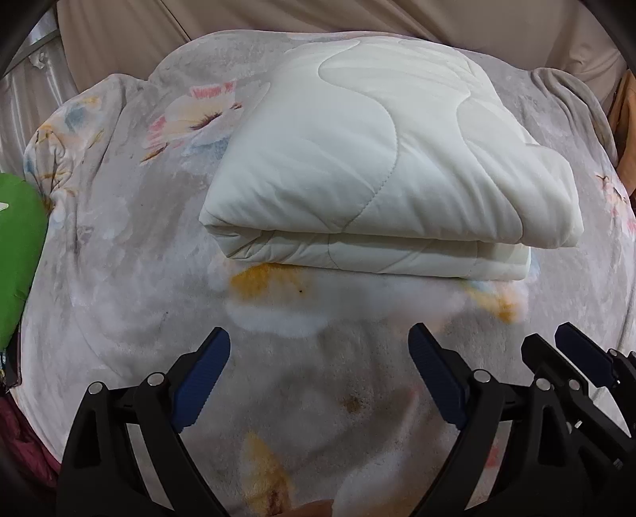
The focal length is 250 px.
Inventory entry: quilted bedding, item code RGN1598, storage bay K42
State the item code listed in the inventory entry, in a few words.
RGN1598
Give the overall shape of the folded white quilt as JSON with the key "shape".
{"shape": "roughly rectangular"}
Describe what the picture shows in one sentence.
A folded white quilted bedcover lies on a grey floral blanket, with black gripper parts with dark blue tips in the foreground.
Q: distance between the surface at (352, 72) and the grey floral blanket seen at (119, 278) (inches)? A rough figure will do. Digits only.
11
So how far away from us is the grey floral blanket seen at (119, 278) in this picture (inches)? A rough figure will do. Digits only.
8
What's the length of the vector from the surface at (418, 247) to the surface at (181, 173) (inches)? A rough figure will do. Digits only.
11
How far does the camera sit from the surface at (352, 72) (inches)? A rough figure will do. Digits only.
5
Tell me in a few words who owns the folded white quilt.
Can't tell from the photo.
